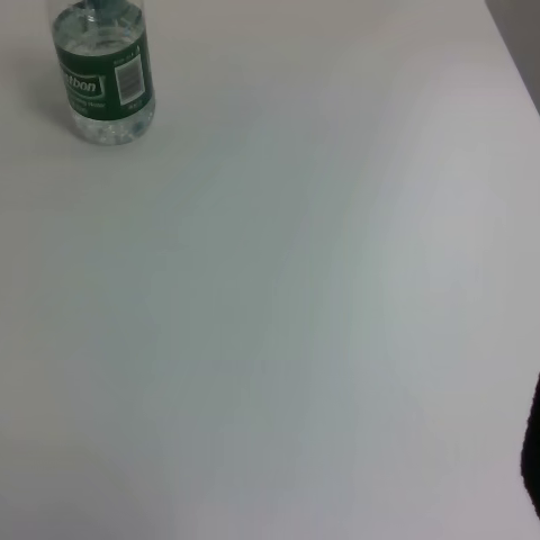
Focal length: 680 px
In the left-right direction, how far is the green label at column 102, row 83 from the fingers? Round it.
From here, 8cm to the left.
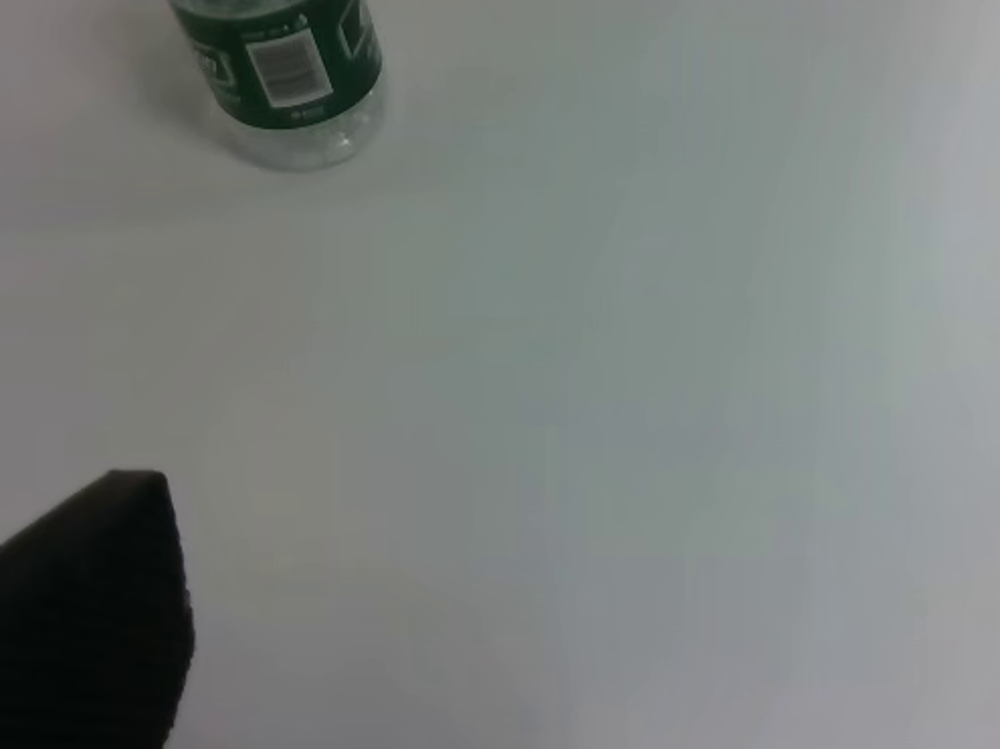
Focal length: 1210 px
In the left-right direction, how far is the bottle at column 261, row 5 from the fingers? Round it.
From here, 12cm to the left.
